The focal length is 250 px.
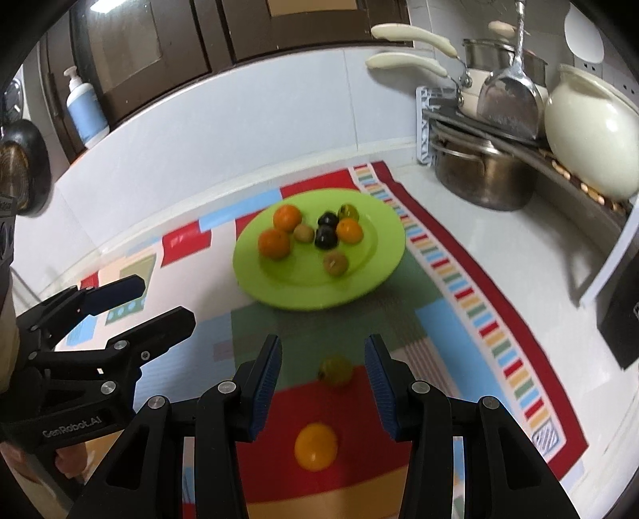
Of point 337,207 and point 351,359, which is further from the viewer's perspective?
point 337,207

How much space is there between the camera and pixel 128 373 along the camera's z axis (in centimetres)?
7.5

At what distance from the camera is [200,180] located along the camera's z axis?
14.66 inches

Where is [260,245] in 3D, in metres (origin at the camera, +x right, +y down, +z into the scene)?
(-0.077, -0.036, 0.295)

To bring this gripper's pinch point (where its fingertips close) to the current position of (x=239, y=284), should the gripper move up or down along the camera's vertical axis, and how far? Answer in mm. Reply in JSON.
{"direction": "up", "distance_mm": 26}

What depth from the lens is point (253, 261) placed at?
30.3cm

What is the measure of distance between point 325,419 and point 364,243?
8.12 inches

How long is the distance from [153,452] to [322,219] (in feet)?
0.999

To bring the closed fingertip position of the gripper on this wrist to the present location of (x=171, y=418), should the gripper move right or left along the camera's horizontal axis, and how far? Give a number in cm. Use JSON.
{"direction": "left", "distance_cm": 5.2}

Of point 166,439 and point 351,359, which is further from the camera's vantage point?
point 351,359

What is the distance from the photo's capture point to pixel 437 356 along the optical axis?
0.650 ft

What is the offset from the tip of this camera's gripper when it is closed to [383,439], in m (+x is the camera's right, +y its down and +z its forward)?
(0.047, 0.095, 0.031)

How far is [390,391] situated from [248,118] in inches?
16.09

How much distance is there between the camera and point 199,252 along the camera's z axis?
0.361m

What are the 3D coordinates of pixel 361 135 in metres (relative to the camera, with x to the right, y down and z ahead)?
(0.070, -0.256, 0.396)

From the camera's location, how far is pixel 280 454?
6.39 inches

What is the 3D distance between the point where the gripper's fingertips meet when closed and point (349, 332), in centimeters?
10.8

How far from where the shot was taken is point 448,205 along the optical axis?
342 millimetres

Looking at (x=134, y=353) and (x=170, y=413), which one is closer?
(x=170, y=413)

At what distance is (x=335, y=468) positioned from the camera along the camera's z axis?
149 mm

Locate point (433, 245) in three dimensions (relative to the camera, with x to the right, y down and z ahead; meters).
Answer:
(0.141, -0.037, 0.290)

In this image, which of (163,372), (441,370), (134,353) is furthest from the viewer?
(163,372)

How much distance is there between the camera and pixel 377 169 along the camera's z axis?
0.409 meters

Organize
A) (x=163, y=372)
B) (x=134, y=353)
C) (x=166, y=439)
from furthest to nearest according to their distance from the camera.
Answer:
(x=163, y=372) → (x=134, y=353) → (x=166, y=439)

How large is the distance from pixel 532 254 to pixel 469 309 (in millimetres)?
158

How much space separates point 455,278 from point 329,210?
203 millimetres

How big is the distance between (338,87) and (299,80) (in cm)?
6.6
